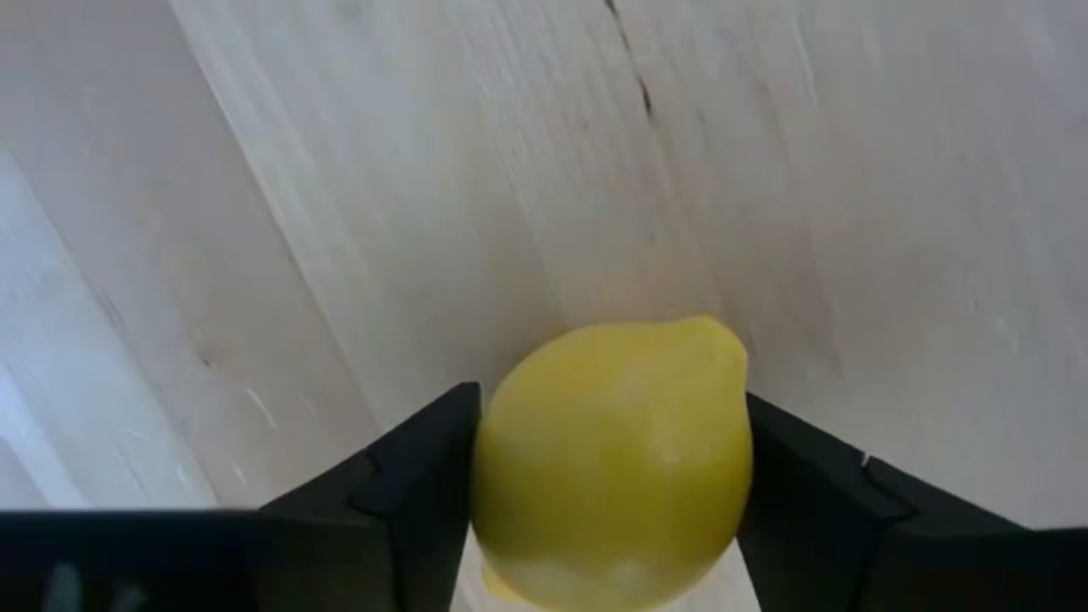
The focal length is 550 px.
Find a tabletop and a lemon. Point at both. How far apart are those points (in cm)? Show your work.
Tabletop: pixel (425, 187), depth ≈ 9.5 cm
Lemon: pixel (614, 459), depth ≈ 6.9 cm
Difference across the image ≈ 5.0 cm
Depth difference = 9.5 − 6.9 = 2.6 cm
Distance = √(difference across the image² + depth difference²) = √(5.0² + 2.6²) = 5.6 cm
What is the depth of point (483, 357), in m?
0.103
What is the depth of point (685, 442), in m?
0.069
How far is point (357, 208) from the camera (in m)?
0.098
